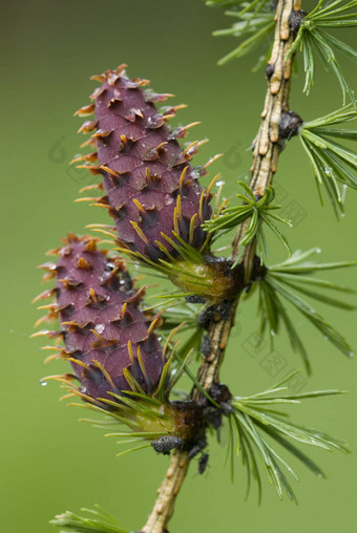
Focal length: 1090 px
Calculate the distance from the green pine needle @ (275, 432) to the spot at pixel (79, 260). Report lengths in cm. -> 3.8cm
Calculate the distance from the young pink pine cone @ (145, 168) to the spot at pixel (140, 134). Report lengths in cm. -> 0.5cm
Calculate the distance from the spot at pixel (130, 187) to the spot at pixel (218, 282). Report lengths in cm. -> 1.9cm
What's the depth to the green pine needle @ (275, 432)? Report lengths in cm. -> 16.0cm
